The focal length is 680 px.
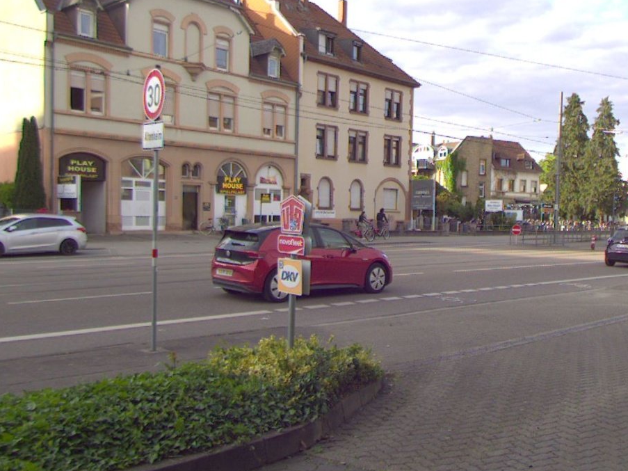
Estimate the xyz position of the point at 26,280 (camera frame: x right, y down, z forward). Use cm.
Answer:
(-621, 94, 1565)

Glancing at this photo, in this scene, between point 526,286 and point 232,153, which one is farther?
point 232,153

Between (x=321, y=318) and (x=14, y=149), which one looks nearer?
(x=321, y=318)

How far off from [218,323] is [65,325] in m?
2.23

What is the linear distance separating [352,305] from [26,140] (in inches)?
990

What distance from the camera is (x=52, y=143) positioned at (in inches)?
1354

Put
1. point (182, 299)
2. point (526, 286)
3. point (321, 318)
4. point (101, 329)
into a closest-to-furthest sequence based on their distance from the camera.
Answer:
1. point (101, 329)
2. point (321, 318)
3. point (182, 299)
4. point (526, 286)

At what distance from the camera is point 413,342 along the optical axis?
30.9 feet

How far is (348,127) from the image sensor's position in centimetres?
4889

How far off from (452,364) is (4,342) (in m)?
5.77

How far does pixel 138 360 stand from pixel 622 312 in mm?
8544

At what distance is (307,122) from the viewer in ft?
150

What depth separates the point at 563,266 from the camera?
22.3m

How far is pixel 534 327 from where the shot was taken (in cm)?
1051

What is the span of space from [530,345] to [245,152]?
114ft

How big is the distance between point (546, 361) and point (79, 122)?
31.6 m

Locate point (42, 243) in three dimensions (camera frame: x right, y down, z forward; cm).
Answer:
(-996, 30, 2646)

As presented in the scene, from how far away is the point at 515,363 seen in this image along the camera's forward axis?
786 centimetres

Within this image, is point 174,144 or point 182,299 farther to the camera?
point 174,144

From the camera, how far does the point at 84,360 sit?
779 cm

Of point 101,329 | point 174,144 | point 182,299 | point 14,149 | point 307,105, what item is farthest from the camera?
point 307,105

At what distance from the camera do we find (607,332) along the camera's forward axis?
32.0 feet

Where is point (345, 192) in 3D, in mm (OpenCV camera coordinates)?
(2369, -2923, 48780)
